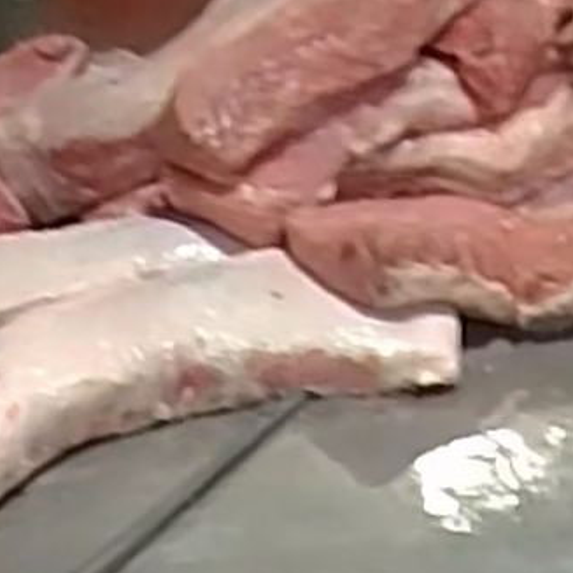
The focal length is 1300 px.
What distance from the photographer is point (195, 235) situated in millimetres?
1016

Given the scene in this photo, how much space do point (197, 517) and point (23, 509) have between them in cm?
11.6

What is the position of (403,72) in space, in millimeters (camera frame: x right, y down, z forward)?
(93, -170, 1030)

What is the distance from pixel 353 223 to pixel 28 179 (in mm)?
324

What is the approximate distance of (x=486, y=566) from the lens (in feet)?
2.62

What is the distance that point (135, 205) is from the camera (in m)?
1.08

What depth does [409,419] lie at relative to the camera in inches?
37.20

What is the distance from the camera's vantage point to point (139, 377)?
889 mm

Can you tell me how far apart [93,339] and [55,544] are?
161mm

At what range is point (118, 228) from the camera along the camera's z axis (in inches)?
41.69

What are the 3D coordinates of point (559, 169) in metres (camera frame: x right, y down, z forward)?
(0.229, -0.099, 1.098)

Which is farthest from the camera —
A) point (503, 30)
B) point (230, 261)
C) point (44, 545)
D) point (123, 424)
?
point (503, 30)

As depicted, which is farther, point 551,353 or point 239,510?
point 551,353

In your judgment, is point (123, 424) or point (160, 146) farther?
point (160, 146)

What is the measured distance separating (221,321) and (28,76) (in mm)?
448

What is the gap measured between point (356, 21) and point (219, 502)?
1.353ft

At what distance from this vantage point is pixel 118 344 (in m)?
0.91

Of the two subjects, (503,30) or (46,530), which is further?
(503,30)

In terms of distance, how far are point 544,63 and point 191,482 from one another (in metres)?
0.49

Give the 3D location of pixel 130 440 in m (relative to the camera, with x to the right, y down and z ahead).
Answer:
(-0.109, 0.108, 0.903)

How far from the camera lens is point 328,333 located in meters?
0.94

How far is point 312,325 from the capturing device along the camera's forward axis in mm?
940

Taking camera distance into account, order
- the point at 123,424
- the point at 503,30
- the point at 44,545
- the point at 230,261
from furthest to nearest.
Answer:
the point at 503,30, the point at 230,261, the point at 123,424, the point at 44,545
